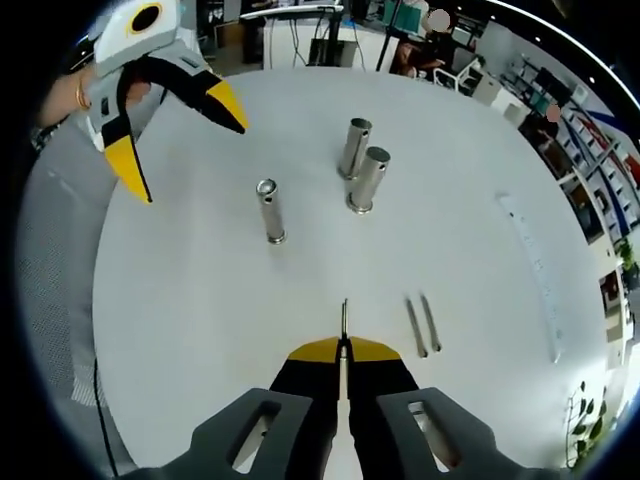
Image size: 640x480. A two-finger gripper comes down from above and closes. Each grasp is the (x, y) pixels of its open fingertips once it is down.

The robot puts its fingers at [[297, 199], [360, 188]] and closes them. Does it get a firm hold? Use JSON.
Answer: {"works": false, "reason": "finger_hits_object"}

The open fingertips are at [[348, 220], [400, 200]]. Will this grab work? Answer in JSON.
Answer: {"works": false, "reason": "misses"}

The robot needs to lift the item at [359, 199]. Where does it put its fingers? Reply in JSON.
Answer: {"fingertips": [[347, 183], [388, 177]]}

